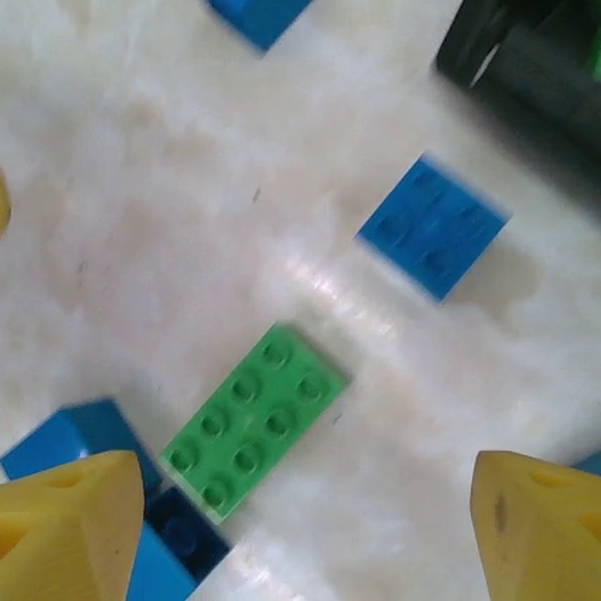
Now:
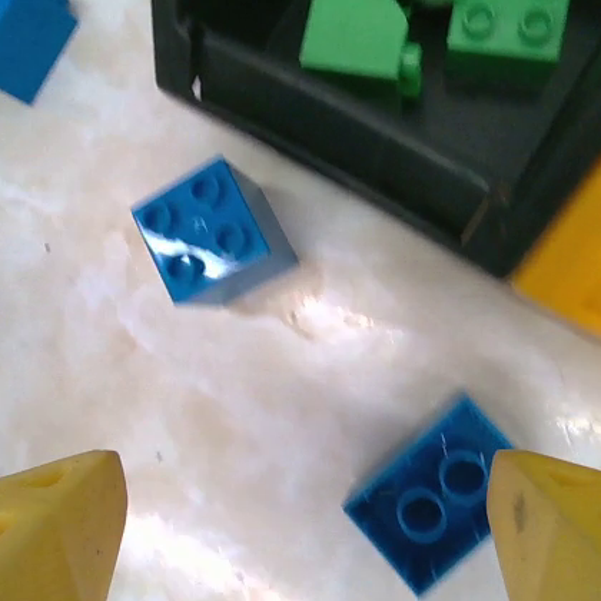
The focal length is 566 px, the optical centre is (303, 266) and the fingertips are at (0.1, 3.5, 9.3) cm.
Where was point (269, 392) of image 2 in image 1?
[461, 380]
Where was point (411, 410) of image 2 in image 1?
out of view
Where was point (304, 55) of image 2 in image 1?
out of view
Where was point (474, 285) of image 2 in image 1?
out of view
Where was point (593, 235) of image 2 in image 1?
out of view
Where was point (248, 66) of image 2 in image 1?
[539, 65]
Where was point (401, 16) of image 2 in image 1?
out of view
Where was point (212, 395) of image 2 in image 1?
[403, 371]
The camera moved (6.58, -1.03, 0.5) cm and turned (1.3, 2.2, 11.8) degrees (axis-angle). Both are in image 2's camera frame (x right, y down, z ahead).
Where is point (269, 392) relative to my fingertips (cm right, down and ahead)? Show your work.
In image 1: (461, 380)
Lens distortion: small
Without the rotation = (461, 380) rotated by (-1.3, -2.2, -11.8) degrees = (460, 360)
Parallax in x = 460 − 269 = 191 px
Pixels from centre = 460 − 303 = 157 px
Depth = (focal length × move right − pixels from centre × move ahead) / parallax = (566 × 6.58 − 157 × 0.5) / 191 = (3724.28 − 78.5) / 191 = 3645.78 / 191 = 19.1 cm
Right of the camera = (x − centre x) × depth / focal length = (269 − 303) × 19.1 / 566 = -1.1 cm
Down from the camera = (y − centre y) × depth / focal length = (392 − 266) × 19.1 / 566 = 4.3 cm
Offset = (right, down, depth) − fingertips = (-1.1, 4.3, 19.1) − (0.1, 3.5, 9.3) = (-1.2, 0.8, 9.8) cm
Between the fingers? no
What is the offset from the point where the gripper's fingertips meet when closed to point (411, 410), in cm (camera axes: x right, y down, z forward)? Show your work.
In image 1: out of view, so can't triangulate
Estimated depth ≈ 18.0 cm
Right of the camera = (x − centre x) × depth / focal length = (411 − 303) × 18.0 / 566 = 3.4 cm
Down from the camera = (y − centre y) × depth / focal length = (410 − 266) × 18.0 / 566 = 4.6 cm
Offset = (right, down, depth) − fingertips = (3.4, 4.6, 18.0) − (0.1, 3.5, 9.3) = (3.3, 1.1, 8.7) cm
Between the fingers? no
